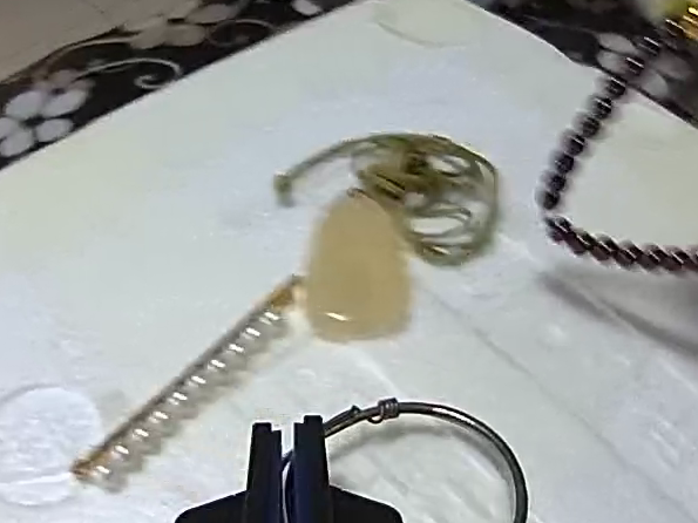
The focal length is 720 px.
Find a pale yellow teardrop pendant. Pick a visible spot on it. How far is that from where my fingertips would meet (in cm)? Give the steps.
Where the fingertips would meet: at (291, 459), depth ≈ 13.1 cm
Pale yellow teardrop pendant: at (353, 270), depth ≈ 16.3 cm
Forward = object depth - fingertip depth = 16.3 - 13.1 = 3.2 cm
Right of the fingertips ≈ 1.4 cm
Down from the fingertips ≈ -3.5 cm
Straight-line distance = √(forward² + right² + down²) = √(3.2² + 1.4² + (-3.5)²) = 4.9 cm
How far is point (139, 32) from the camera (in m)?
0.435
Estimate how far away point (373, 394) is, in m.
0.151
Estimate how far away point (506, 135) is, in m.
0.208
